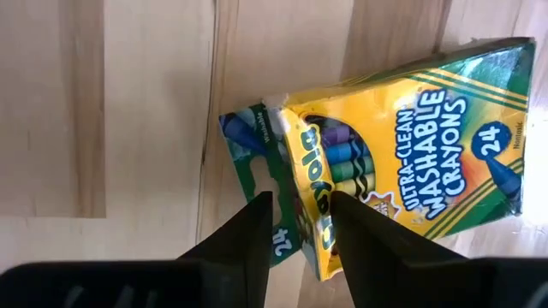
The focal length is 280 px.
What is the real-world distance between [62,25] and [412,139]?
0.421 feet

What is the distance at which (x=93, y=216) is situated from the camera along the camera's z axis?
109 mm

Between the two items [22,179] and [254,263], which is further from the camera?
[22,179]

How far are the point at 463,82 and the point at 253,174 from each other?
0.087 meters

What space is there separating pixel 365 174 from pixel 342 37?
0.055m

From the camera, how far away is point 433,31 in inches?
4.61

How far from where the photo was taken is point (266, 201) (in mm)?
92

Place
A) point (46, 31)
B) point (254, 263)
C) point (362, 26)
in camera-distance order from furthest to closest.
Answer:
point (362, 26) → point (46, 31) → point (254, 263)

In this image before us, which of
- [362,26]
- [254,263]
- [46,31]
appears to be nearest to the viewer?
[254,263]

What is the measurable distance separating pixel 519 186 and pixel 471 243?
0.055 metres

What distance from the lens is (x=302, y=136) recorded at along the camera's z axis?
0.310 feet

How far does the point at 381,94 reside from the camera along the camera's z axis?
0.098 m

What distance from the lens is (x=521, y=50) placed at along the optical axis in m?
0.104

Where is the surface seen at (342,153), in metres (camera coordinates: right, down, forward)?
(0.023, 0.000, 0.101)

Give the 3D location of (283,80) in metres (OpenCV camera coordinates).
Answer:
(0.002, -0.029, 0.110)

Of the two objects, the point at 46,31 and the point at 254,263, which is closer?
the point at 254,263

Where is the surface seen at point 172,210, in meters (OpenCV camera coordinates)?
(-0.045, 0.024, 0.115)

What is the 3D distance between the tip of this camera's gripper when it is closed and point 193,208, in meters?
0.048

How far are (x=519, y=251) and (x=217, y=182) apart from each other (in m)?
0.188

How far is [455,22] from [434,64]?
30 mm

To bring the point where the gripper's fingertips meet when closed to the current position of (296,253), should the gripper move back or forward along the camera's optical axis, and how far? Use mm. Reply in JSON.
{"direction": "forward", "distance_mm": 25}

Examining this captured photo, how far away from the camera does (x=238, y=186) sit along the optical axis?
0.389 ft

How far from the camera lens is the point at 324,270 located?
105 millimetres

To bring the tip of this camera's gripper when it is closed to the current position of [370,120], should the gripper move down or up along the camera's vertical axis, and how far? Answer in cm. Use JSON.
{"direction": "up", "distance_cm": 3.1}

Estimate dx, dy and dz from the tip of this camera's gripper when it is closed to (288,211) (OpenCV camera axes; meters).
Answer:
(-0.007, 0.005, 0.002)

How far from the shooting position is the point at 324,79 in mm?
113

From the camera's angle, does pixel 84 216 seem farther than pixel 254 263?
Yes
